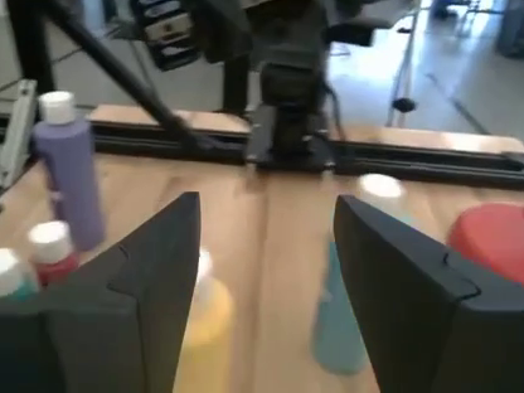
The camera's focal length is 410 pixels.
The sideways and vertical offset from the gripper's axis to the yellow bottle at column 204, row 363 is 26 mm to the left and 100 mm down.
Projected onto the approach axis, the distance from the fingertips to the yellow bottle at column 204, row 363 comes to 53 mm.
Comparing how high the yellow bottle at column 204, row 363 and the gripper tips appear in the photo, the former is lower.
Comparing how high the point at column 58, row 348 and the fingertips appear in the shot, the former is lower.
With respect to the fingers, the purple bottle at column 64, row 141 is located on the left.
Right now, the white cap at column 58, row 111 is 311 mm from the gripper tips.
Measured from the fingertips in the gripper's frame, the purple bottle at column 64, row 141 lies 164 mm to the left, 50 mm down and 253 mm forward.
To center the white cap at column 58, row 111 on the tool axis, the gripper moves 169 mm to the left and 25 mm down.
